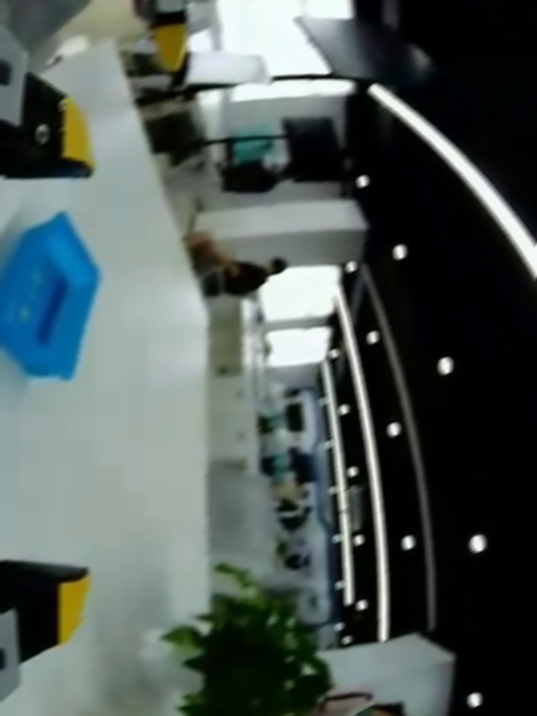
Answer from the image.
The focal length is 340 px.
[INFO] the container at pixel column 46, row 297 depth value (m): 0.35
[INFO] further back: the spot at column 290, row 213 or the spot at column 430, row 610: spot at column 290, row 213
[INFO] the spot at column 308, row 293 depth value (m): 5.08
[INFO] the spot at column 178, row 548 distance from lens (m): 0.73
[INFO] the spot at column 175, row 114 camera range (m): 2.09
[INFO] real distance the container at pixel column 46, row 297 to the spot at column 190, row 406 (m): 0.73
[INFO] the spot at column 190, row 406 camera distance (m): 1.04
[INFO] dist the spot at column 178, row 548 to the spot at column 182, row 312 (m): 0.70
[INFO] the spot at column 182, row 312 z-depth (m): 1.04
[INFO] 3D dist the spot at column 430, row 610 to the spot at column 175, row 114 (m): 5.14
